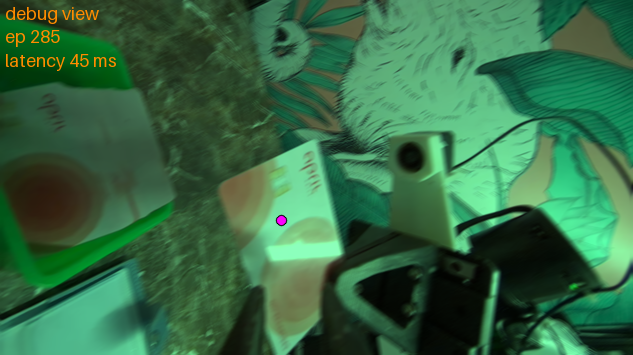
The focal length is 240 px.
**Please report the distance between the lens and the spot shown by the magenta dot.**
97 mm.

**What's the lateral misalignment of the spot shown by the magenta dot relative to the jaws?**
Left by 4 mm.

